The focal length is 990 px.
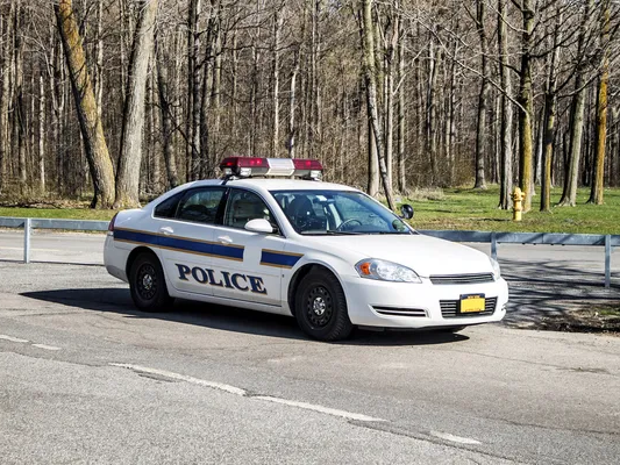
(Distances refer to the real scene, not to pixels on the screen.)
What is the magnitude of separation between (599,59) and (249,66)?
51.2 metres

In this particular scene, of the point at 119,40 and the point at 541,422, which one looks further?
the point at 119,40

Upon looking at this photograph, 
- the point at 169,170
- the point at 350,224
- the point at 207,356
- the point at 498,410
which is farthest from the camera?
the point at 169,170

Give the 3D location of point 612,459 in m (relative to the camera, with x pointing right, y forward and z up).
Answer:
(1.71, 5.64, -1.29)

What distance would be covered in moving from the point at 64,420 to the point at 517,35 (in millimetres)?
35915

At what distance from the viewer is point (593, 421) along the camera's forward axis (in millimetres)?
6538

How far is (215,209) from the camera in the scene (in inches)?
431

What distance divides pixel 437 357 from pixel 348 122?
47.1m

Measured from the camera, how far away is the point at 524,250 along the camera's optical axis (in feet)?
67.2

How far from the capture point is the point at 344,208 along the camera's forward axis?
34.8 feet

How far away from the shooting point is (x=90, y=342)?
368 inches

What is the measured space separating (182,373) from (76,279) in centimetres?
718

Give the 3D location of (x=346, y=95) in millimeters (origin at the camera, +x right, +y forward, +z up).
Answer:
(2226, 61379, 8438)

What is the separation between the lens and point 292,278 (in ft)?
32.0

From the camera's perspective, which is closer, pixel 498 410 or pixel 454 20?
pixel 498 410

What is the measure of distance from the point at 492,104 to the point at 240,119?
3263 cm

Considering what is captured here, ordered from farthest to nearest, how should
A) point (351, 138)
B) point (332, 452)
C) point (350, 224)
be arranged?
point (351, 138) > point (350, 224) > point (332, 452)

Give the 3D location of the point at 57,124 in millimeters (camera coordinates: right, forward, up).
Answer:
(-13456, 52976, 5736)

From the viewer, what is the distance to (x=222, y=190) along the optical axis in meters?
11.0

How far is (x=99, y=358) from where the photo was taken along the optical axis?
8528 millimetres

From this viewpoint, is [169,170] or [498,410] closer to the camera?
[498,410]

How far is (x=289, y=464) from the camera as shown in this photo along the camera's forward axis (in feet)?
17.9

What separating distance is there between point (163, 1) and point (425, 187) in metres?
20.0
